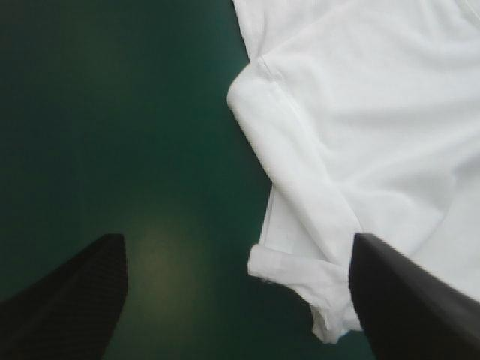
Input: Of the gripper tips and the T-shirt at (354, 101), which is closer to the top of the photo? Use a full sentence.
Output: The T-shirt at (354, 101) is nearer the top of the photo than the gripper tips.
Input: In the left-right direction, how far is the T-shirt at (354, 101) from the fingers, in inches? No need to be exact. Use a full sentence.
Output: With respect to the gripper tips, the lateral displacement of the T-shirt at (354, 101) is 4 in right.
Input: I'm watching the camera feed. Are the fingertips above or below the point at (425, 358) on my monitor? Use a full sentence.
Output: The fingertips appear above the point at (425, 358) in the photo.
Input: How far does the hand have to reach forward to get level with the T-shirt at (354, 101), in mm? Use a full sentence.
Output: In the gripper's forward direction, the gap from the tips to the T-shirt at (354, 101) measures 201 mm.
